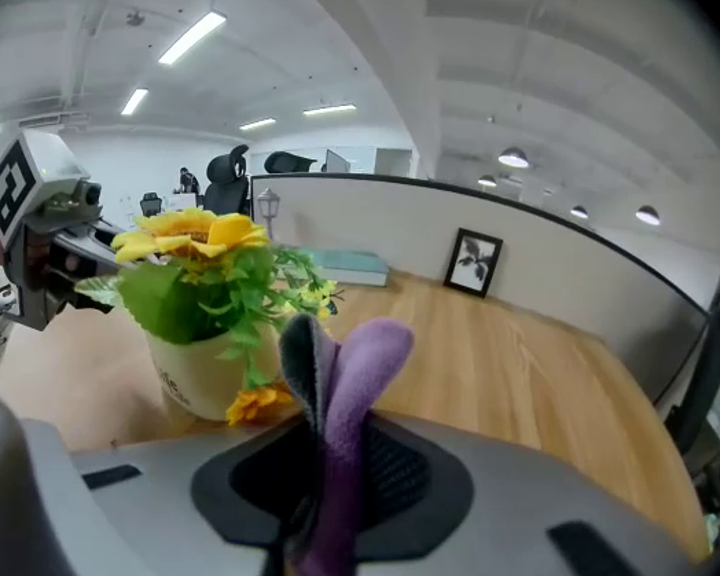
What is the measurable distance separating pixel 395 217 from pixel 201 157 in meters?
6.403

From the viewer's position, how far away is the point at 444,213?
510 millimetres

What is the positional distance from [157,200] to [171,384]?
5.820 meters

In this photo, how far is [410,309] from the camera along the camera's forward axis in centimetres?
37.7

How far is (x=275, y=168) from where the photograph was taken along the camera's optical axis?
1.071m

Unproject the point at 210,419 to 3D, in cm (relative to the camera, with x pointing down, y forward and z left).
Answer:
(11.0, 12.6, 12.3)

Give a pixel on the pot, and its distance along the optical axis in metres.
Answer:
(187, 382), 0.112 metres

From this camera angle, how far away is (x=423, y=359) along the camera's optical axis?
25.2cm

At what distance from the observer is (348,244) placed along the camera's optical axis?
0.628 m

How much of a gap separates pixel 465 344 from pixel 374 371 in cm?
26.3

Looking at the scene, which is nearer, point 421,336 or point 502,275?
point 421,336

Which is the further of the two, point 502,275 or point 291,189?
point 291,189

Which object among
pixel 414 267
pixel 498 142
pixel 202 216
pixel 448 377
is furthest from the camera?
pixel 498 142

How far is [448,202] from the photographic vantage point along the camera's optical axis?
0.498 metres

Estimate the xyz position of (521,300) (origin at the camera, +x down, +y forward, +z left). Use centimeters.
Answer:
(2.6, 49.2, -43.6)

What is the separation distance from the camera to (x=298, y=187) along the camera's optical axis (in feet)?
2.052

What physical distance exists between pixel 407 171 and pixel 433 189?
457.7 centimetres

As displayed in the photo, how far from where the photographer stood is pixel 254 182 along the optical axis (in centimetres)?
68.0
